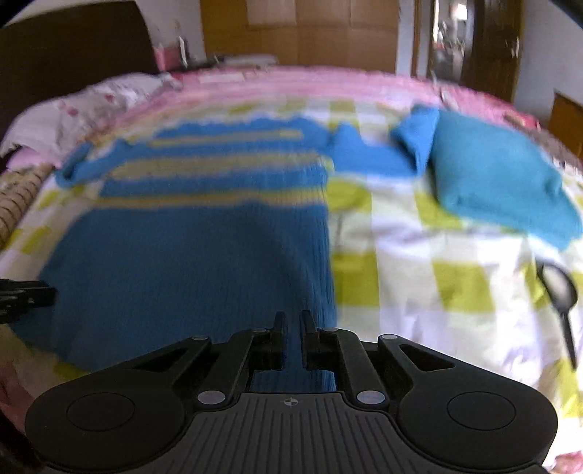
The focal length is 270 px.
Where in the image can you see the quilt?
(418,274)

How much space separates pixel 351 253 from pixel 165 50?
172.1 cm

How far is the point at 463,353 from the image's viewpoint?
159 mm

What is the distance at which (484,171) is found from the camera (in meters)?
0.247

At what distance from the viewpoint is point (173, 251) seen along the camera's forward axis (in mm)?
234

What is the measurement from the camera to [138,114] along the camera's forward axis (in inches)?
27.57

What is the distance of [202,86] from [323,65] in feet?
4.765

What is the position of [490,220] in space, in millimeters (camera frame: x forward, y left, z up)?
(249, -227, 37)

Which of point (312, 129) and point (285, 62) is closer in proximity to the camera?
point (312, 129)

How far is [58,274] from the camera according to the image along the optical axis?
0.723 ft

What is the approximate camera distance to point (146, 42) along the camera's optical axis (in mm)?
1034

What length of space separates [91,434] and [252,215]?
23.9cm

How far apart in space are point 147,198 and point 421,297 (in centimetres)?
31.8

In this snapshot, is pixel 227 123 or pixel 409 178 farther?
pixel 227 123

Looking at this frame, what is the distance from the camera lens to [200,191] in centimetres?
29.9

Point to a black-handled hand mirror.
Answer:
(560, 291)

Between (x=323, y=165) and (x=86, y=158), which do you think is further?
(x=86, y=158)

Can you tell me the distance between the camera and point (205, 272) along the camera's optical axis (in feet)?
0.706

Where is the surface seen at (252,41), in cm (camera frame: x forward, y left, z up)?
(176.7, 33.2, 178.4)
